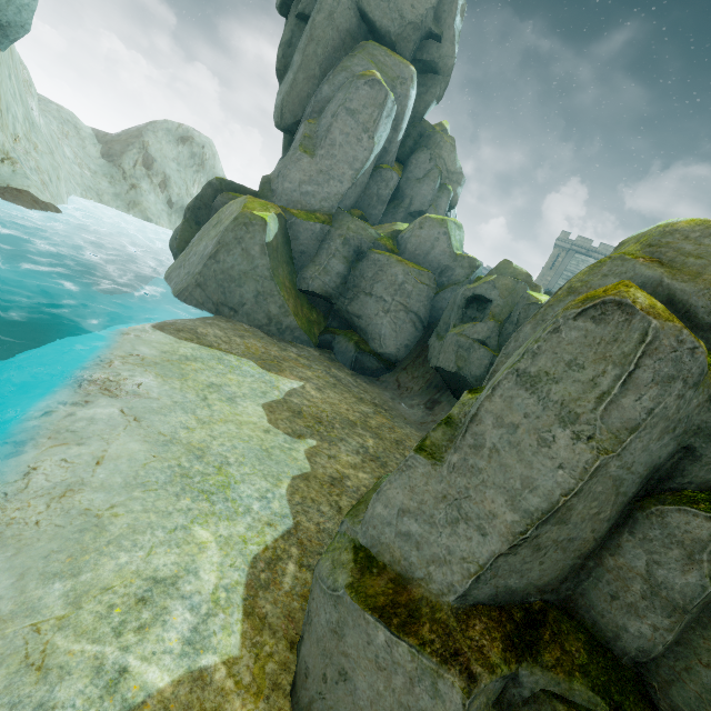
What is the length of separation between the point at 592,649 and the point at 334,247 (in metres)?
17.5

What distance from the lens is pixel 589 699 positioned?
8.64 feet

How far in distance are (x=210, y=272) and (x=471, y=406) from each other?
15308 millimetres

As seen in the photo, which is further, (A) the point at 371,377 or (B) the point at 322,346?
(B) the point at 322,346

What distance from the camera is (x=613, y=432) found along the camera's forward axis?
2670mm

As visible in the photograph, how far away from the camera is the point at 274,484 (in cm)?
677

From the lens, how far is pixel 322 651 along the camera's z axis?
3367mm

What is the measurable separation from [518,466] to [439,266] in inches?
646

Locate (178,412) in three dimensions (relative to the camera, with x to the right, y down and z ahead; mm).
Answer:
(-3771, 1218, 7566)

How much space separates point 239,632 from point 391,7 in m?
27.9

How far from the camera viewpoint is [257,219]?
53.1 ft

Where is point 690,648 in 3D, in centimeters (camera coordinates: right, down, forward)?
(255, 222, 270)

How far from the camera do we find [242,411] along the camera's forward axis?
8859 millimetres

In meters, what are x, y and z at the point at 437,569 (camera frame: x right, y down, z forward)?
(0.73, 1.91, 3.18)

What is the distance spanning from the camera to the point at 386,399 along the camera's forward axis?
51.1 ft

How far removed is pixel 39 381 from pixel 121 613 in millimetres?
5935

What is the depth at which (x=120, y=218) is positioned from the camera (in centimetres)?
3778

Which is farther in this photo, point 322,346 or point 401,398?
point 322,346

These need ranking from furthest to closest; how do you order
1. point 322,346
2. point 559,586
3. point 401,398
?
point 322,346 > point 401,398 > point 559,586

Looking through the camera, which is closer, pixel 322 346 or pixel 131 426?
pixel 131 426

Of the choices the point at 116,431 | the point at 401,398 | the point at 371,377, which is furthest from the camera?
the point at 371,377

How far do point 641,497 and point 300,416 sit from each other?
8173mm

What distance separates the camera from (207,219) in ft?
73.7
